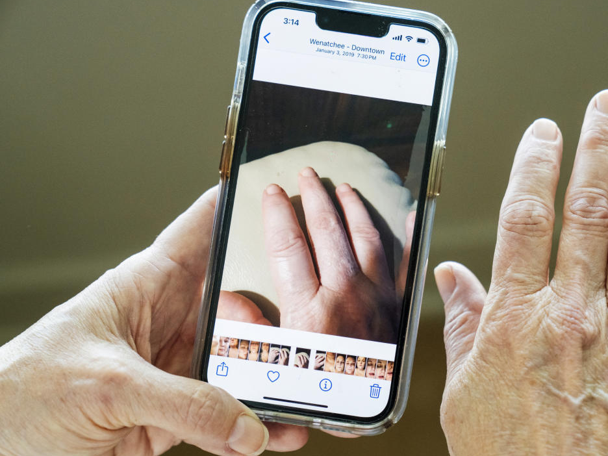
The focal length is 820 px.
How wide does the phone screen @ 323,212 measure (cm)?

Approx. 7 centimetres.

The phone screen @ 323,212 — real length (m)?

Approx. 0.14 metres.

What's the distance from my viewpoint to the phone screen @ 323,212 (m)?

Approx. 0.28 metres.

